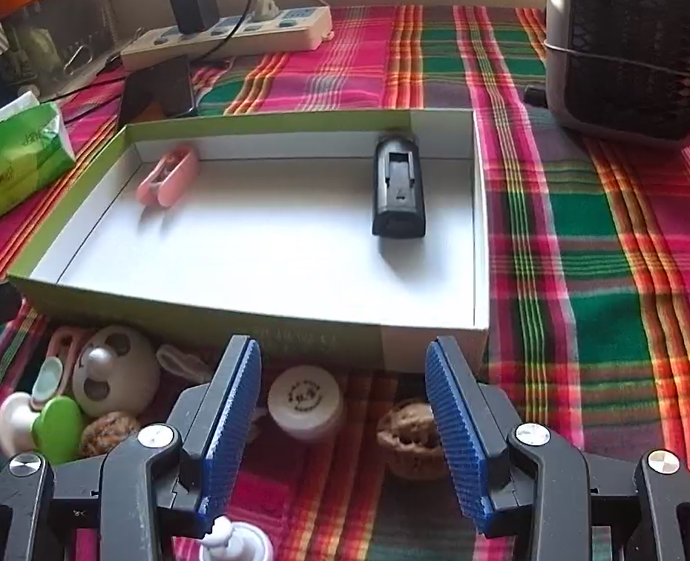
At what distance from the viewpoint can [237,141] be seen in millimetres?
285

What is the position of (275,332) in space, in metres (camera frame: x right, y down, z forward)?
(-0.026, 0.020, 0.173)

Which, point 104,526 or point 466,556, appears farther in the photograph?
point 466,556

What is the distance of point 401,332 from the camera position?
0.522 ft

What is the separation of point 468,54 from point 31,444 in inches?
16.99

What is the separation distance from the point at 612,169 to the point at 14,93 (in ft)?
2.357

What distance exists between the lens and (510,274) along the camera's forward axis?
0.683 ft

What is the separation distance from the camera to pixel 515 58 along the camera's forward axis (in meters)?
0.358

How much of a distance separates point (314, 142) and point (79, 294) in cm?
16.6

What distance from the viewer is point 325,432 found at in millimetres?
160

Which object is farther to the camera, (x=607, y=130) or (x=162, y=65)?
(x=162, y=65)

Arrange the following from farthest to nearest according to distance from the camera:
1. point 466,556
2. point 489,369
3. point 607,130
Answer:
point 607,130 > point 489,369 > point 466,556

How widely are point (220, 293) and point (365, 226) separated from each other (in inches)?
3.25

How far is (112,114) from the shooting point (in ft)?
1.286

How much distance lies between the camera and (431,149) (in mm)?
262

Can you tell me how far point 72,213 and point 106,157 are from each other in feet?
0.164

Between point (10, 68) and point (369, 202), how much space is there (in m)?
0.592

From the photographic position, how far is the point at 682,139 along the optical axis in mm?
225

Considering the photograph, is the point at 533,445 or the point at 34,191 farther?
the point at 34,191

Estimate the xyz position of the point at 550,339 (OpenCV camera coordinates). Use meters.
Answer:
(0.087, 0.027, 0.180)

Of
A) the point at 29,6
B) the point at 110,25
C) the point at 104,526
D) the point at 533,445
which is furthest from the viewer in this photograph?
the point at 110,25

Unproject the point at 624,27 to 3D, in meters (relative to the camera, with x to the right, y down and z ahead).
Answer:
(0.164, -0.142, 0.198)

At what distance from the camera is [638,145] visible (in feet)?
0.838
